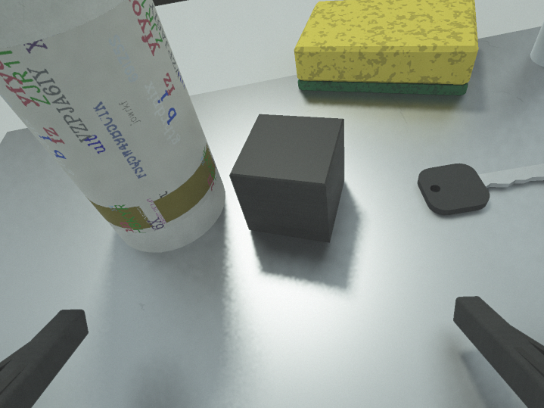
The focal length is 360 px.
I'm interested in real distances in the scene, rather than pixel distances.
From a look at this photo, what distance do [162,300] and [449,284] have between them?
0.347 ft

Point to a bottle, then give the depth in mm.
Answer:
(113, 113), 105 mm

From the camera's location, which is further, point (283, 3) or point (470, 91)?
point (283, 3)

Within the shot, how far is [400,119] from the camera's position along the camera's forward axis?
18.5cm

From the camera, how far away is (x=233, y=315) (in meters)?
0.13

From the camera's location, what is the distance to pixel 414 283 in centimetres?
13.0

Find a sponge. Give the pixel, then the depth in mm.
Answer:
[389, 46], 182 mm

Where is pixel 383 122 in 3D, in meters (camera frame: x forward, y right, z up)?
(0.186, 0.057, 0.042)

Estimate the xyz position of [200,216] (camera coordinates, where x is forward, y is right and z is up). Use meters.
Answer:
(0.152, -0.030, -0.005)

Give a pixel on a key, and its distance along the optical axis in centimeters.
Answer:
(468, 185), 14.9 centimeters

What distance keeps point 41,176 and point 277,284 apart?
15.3 cm

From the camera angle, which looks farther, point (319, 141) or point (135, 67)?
point (319, 141)

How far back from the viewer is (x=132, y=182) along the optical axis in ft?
0.41

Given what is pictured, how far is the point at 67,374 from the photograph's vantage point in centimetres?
12.9

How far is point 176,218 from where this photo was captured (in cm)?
14.4

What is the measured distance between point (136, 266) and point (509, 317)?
0.456 feet

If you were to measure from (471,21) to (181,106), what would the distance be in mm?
156

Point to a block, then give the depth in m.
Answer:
(291, 175), 0.124 m

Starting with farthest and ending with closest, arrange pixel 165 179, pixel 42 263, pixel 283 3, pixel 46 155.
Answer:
pixel 283 3 → pixel 46 155 → pixel 42 263 → pixel 165 179

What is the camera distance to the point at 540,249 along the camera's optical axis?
130 mm

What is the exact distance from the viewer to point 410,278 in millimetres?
131
